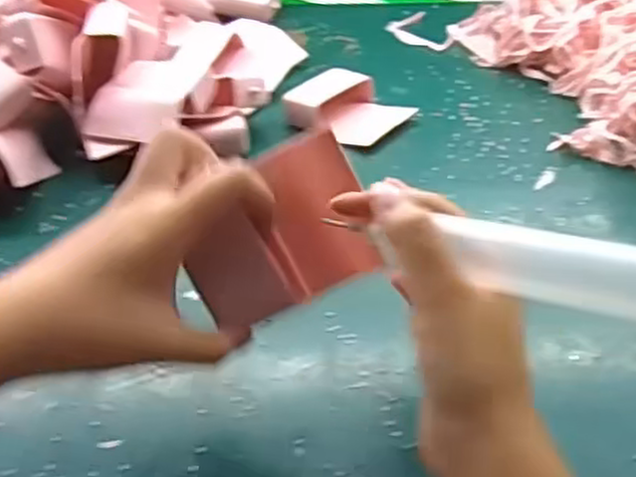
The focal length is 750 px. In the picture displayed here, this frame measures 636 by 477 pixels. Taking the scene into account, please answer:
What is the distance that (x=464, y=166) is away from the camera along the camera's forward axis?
0.542 meters

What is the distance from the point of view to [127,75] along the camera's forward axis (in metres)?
0.568

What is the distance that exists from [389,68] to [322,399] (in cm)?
38.7

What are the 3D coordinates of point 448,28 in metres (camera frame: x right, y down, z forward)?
(0.125, -0.202, 0.712)

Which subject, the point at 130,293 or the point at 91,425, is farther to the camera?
the point at 91,425

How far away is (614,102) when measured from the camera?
547mm

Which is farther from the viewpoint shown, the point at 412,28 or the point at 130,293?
the point at 412,28

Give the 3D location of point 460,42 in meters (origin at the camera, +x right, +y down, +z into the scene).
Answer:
(0.136, -0.187, 0.706)

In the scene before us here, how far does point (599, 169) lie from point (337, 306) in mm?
235

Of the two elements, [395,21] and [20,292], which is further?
[395,21]

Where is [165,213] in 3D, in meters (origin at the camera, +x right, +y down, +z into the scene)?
(-0.061, -0.010, 0.303)

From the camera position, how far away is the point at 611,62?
1.873 ft

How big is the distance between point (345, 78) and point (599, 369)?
0.320m

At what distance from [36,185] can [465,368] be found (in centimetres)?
36.7

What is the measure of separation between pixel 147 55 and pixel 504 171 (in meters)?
0.299

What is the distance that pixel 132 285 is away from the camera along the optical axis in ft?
0.979

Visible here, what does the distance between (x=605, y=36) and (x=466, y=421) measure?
0.436m

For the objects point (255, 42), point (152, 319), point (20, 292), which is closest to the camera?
point (20, 292)

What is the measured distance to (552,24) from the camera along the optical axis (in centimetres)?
62.5

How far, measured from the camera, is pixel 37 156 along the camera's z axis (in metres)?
0.532

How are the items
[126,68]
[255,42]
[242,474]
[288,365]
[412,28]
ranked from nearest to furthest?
[242,474]
[288,365]
[126,68]
[255,42]
[412,28]

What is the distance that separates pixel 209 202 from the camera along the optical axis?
309 mm

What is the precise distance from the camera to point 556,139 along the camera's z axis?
0.558 metres
